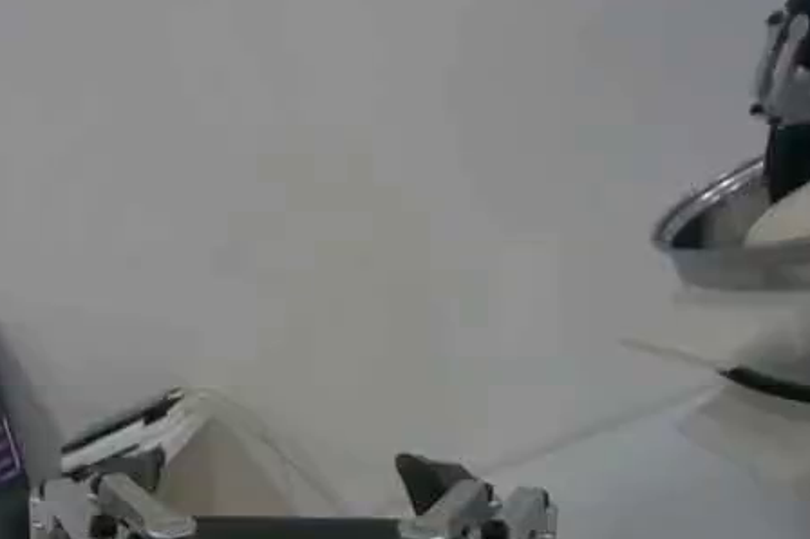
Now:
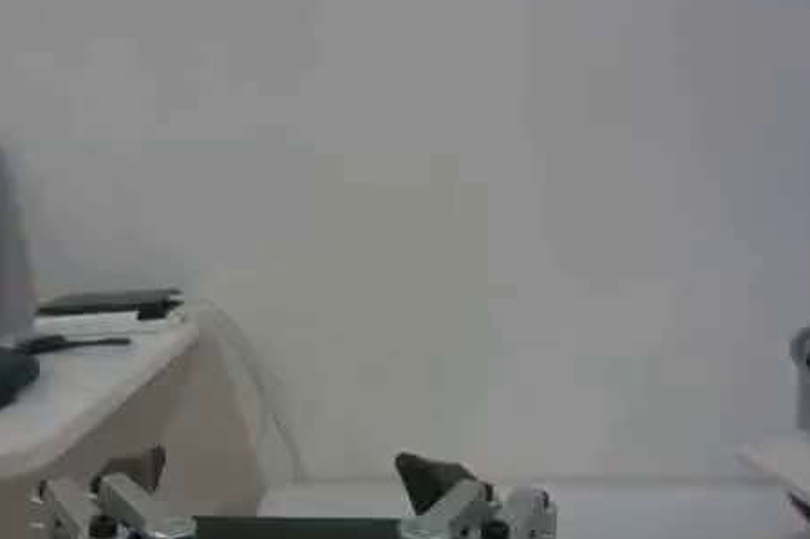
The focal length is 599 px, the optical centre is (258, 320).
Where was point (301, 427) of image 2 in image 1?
[329, 473]
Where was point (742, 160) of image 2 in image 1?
[606, 87]
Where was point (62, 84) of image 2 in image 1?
[26, 252]
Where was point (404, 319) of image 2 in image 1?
[379, 338]
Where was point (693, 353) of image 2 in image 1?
[651, 268]
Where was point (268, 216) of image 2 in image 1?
[228, 294]
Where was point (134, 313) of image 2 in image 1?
[141, 421]
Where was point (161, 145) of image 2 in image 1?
[120, 270]
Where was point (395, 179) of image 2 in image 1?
[320, 222]
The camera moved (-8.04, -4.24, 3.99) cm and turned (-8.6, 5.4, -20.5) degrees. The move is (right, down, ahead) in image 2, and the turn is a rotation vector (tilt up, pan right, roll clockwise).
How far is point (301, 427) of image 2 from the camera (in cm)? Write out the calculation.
Same point in image 1: (329, 473)
Lens distortion: small
Corrected for the turn = (329, 473) rotated by (8.6, -5.4, 20.5) degrees = (232, 386)
Parallax in x = 232 - 301 = -69 px
Pixels from centre = 232 - 258 = -26 px
Depth = (focal length × move right - pixels from centre × move ahead) / parallax = (599 × (-8.04) - (-26) × 3.99) / (-69) = (-4815.96 - (-103.74)) / (-69) = -4712.22 / (-69) = 68.3 cm
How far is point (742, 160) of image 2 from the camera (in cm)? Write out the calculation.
Same point in image 1: (606, 87)
Lens distortion: small
Corrected for the turn = (606, 87) rotated by (8.6, -5.4, 20.5) degrees = (625, 126)
Parallax in x = 625 - 742 = -117 px
Pixels from centre = 625 - 258 = 367 px
Depth = (focal length × move right - pixels from centre × move ahead) / parallax = (599 × (-8.04) - 367 × 3.99) / (-117) = (-4815.96 - 1464.33) / (-117) = -6280.29 / (-117) = 53.7 cm
